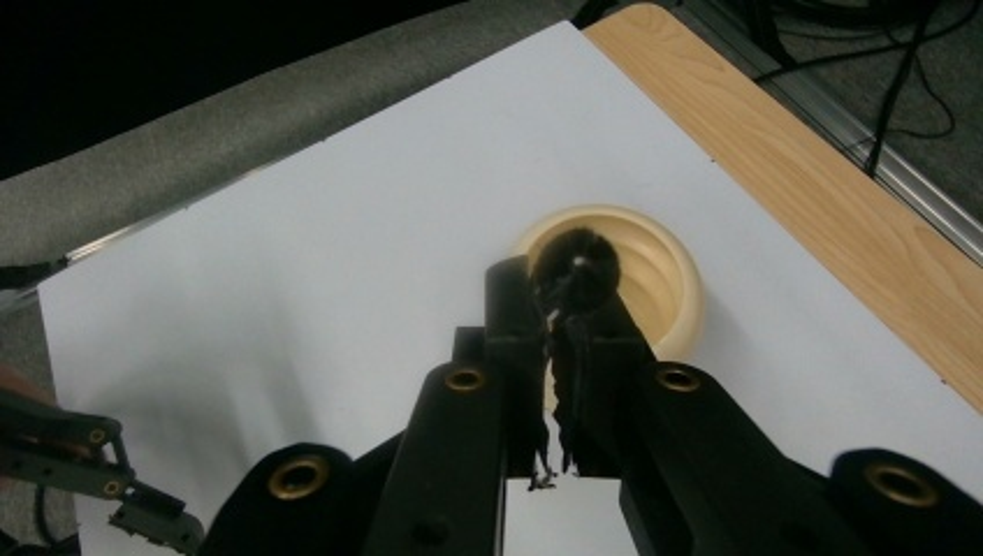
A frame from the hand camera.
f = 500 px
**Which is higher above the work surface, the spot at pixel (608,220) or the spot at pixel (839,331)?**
The spot at pixel (608,220).

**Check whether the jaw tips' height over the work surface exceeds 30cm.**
No.

